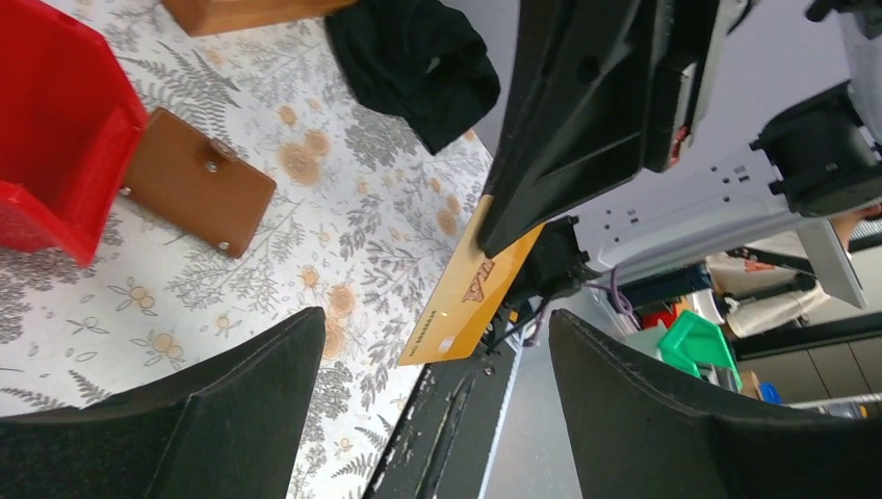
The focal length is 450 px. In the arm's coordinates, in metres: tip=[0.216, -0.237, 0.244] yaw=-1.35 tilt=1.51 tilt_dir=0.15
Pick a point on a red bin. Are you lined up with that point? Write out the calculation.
Red bin: pixel (72, 109)
Going straight down, the gripper lands at: (175, 427)
Offset right in the picture: about -0.130 m
Offset up in the picture: about 0.174 m
Picture right, in the arm's axes = (cos(yaw), sin(yaw)) = (cos(-1.35), sin(-1.35)) = (0.219, -0.976)
Picture up, in the arm's axes = (-sin(yaw), cos(yaw)) = (0.976, 0.219)
Move = offset right * picture right + offset up * picture up = -0.130 * (0.219, -0.976) + 0.174 * (0.976, 0.219) = (0.141, 0.165) m
Target = tip + move = (0.216, -0.237) + (0.141, 0.165) = (0.357, -0.072) m
Length of the move = sqrt(0.141^2 + 0.165^2) = 0.217 m
Lined up (within 0.02 m)? 0.217 >= 0.02, so no
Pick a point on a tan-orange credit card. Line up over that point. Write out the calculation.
Tan-orange credit card: pixel (472, 286)
Going straight down, the gripper lands at: (175, 427)
Offset right in the picture: about 0.040 m
Offset up in the picture: about 0.034 m
Picture right, in the arm's axes = (cos(yaw), sin(yaw)) = (cos(-1.35), sin(-1.35)) = (0.219, -0.976)
Picture up, in the arm's axes = (-sin(yaw), cos(yaw)) = (0.976, 0.219)
Move = offset right * picture right + offset up * picture up = 0.040 * (0.219, -0.976) + 0.034 * (0.976, 0.219) = (0.042, -0.032) m
Target = tip + move = (0.216, -0.237) + (0.042, -0.032) = (0.258, -0.269) m
Length of the move = sqrt(0.042^2 + (-0.032)^2) = 0.053 m
Already lined up (within 0.02 m)? 0.053 >= 0.02, so no
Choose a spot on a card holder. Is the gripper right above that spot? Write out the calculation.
Card holder: pixel (191, 181)
Going straight down, the gripper lands at: (175, 427)
Offset right in the picture: about -0.050 m (measured parallel to the ground, though from here the point appears right of the landing spot)
Offset up in the picture: about 0.165 m
Picture right, in the arm's axes = (cos(yaw), sin(yaw)) = (cos(-1.35), sin(-1.35)) = (0.219, -0.976)
Picture up, in the arm's axes = (-sin(yaw), cos(yaw)) = (0.976, 0.219)
Move = offset right * picture right + offset up * picture up = -0.050 * (0.219, -0.976) + 0.165 * (0.976, 0.219) = (0.150, 0.085) m
Target = tip + move = (0.216, -0.237) + (0.150, 0.085) = (0.366, -0.152) m
Length of the move = sqrt(0.150^2 + 0.085^2) = 0.172 m
Lined up (within 0.02 m)? 0.172 >= 0.02, so no
